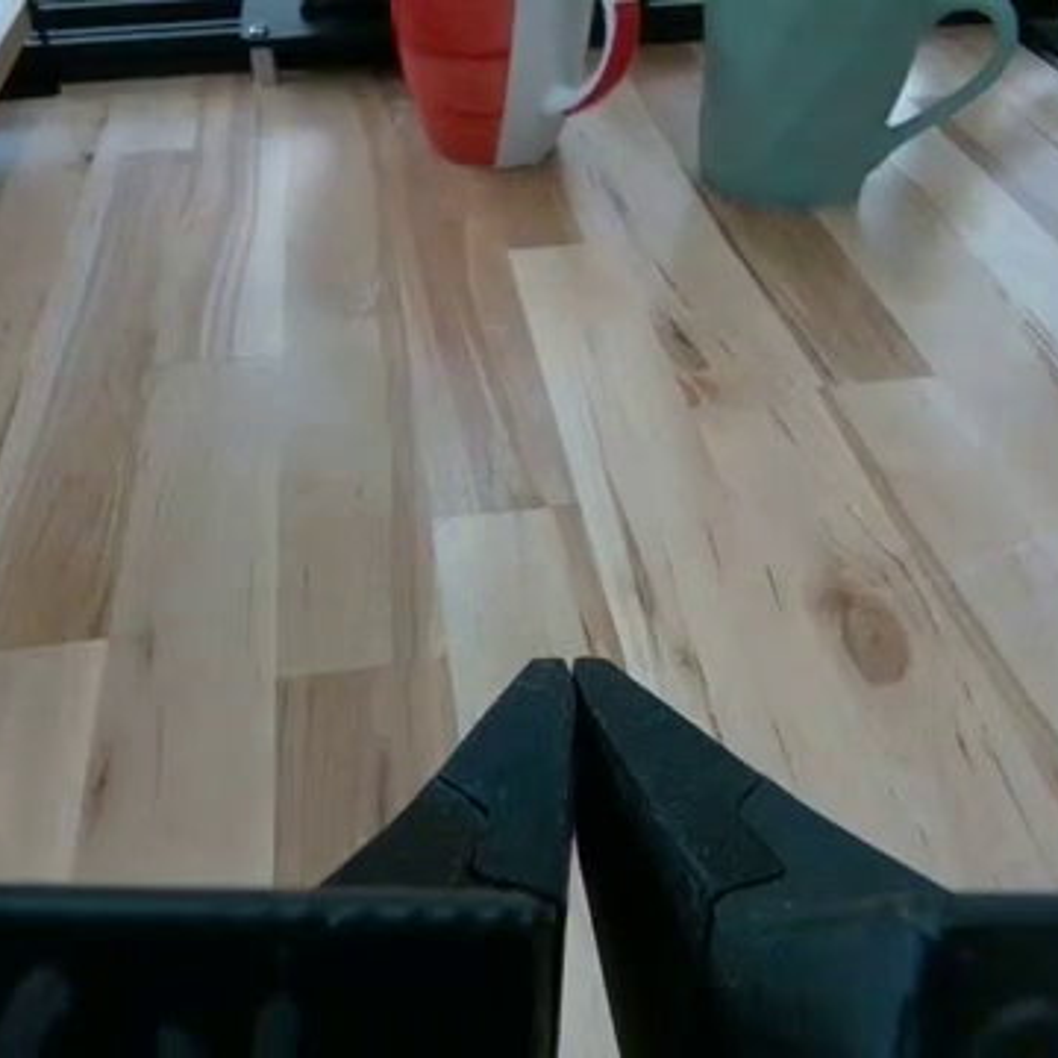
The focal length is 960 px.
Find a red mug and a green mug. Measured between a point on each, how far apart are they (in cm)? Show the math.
Red mug: at (489, 48), depth ≈ 37.7 cm
Green mug: at (809, 57), depth ≈ 35.2 cm
Offset in the image plane ≈ 12.0 cm
Depth offset = 37.7 − 35.2 = 2.5 cm
Total distance = √(offset in the image plane² + depth offset²) = √(12.0² + 2.5²) = 12.3 cm
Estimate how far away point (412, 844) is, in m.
0.064
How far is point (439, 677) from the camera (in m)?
0.239
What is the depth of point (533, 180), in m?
0.417
